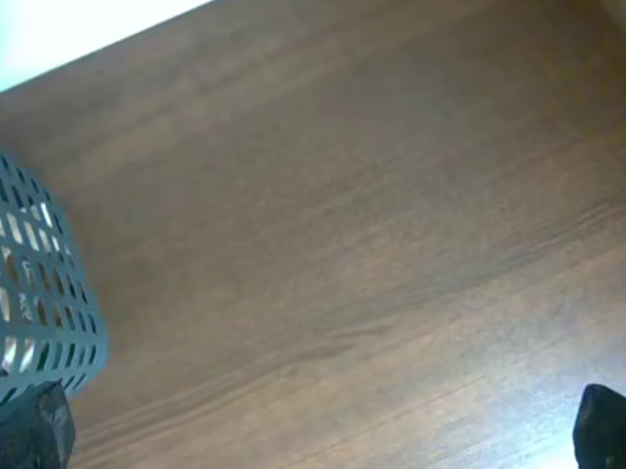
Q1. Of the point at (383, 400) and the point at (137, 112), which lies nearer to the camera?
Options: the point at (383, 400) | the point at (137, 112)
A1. the point at (383, 400)

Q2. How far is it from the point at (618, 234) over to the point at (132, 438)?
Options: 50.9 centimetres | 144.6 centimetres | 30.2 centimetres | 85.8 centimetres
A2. 50.9 centimetres

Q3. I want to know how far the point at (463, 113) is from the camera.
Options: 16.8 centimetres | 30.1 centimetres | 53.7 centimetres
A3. 53.7 centimetres

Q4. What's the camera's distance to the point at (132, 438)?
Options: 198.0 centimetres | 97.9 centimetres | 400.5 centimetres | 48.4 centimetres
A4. 48.4 centimetres

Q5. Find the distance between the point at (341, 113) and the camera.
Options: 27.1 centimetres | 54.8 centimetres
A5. 54.8 centimetres

